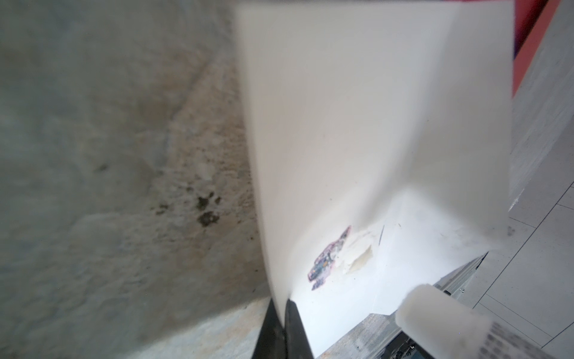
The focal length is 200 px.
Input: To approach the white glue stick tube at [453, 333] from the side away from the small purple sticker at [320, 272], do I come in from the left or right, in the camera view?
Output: right
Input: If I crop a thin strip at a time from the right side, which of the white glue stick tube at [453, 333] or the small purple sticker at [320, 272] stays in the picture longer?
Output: the small purple sticker
